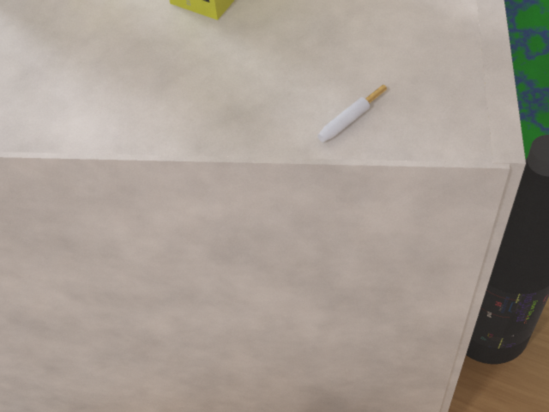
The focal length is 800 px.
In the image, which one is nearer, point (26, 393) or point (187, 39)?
point (187, 39)

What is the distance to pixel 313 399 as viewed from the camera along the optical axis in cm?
73.6

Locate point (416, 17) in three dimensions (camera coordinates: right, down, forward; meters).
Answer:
(0.092, -0.122, 0.515)

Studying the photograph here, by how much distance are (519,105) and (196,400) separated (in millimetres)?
745

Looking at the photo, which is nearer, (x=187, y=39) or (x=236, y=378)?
(x=187, y=39)

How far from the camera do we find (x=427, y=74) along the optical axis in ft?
1.593

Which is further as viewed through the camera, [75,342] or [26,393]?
[26,393]

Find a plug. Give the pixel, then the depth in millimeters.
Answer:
(349, 115), 460 millimeters

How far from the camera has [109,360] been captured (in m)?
0.698

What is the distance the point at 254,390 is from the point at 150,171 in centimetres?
32.8

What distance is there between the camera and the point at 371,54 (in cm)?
49.8

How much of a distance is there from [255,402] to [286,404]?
0.096 feet

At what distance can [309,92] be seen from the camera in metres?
0.483

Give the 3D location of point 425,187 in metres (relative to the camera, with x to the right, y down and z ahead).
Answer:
(0.087, -0.011, 0.460)

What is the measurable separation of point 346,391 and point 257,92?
33.7 cm

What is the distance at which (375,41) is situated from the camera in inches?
19.87

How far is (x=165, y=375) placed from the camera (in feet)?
2.351

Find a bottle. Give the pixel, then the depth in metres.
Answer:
[528,254], 0.680 metres

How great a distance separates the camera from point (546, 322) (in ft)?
2.904
